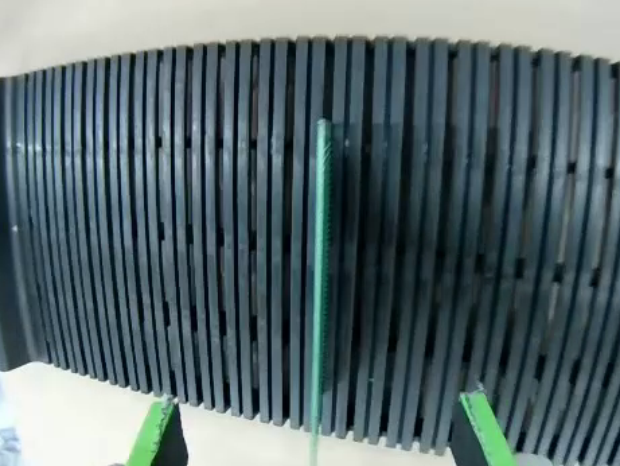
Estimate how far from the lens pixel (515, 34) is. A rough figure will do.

Around 7 inches.

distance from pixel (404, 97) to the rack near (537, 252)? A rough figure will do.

Around 3 inches.

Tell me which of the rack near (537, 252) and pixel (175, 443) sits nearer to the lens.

Pixel (175, 443).

